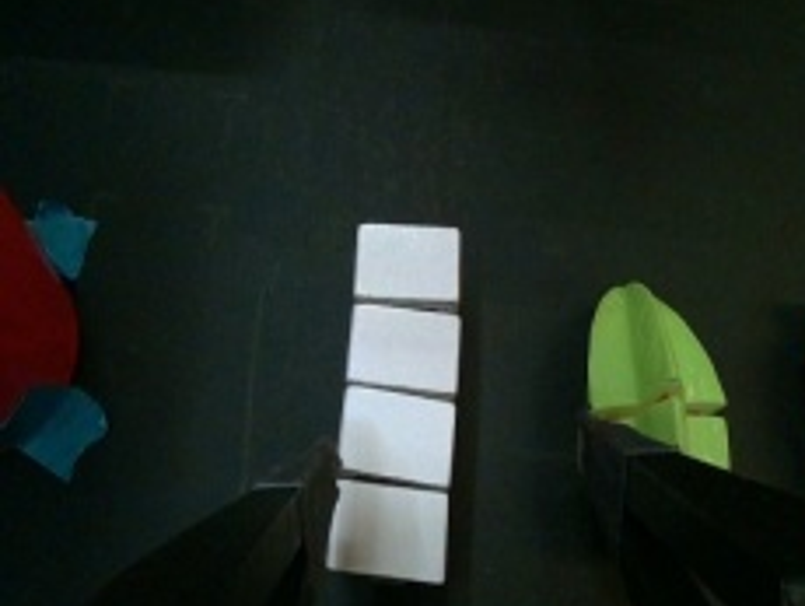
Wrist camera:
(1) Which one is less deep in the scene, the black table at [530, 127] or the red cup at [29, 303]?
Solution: red cup
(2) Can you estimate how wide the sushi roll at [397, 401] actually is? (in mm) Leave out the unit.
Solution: 33
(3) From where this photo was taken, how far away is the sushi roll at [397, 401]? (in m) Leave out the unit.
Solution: 0.17
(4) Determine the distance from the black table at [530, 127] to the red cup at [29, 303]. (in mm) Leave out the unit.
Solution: 179
